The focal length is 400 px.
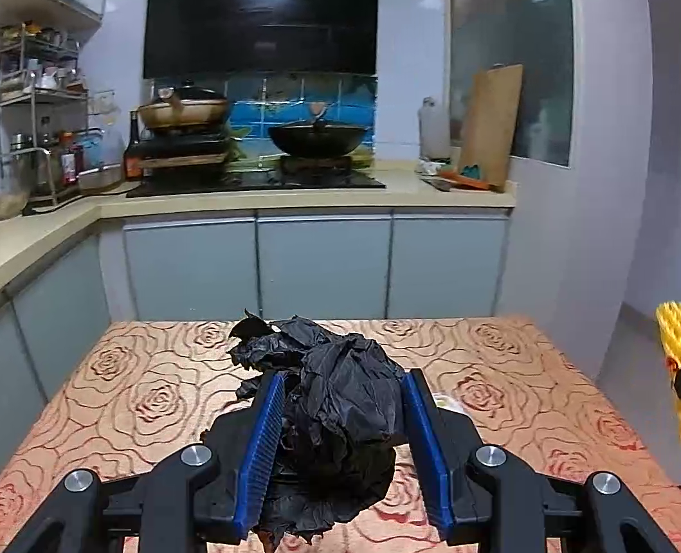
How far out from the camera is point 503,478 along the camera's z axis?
66 mm

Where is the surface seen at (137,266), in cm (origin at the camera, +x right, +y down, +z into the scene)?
(-54.3, -2.9, 96.5)

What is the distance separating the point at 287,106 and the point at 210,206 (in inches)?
26.18

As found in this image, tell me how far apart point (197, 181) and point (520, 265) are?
983 millimetres

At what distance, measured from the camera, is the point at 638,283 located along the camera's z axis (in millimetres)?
1936

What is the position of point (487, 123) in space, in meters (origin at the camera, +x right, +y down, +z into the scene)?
(0.469, -0.491, 1.140)

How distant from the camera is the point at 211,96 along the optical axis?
3.532 ft

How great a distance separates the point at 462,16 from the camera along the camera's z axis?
4.131ft

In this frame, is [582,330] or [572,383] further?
[582,330]

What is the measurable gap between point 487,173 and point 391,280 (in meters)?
0.451

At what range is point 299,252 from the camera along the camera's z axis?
1.040 meters

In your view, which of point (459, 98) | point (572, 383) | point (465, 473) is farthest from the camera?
point (459, 98)

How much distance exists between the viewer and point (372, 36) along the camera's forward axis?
1.260 meters

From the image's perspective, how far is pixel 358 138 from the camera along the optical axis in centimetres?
118.5

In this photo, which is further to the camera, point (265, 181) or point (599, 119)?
point (265, 181)

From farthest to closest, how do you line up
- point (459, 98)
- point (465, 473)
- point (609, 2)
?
point (459, 98), point (609, 2), point (465, 473)

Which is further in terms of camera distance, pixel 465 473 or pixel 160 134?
pixel 160 134

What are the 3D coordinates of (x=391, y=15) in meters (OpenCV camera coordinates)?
(0.205, -1.041, 1.323)

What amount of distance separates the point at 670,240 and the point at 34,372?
269.5 centimetres

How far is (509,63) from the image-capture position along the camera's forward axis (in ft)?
3.416

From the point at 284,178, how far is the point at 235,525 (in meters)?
1.155

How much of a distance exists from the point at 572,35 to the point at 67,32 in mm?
1605

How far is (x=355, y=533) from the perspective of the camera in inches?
9.89
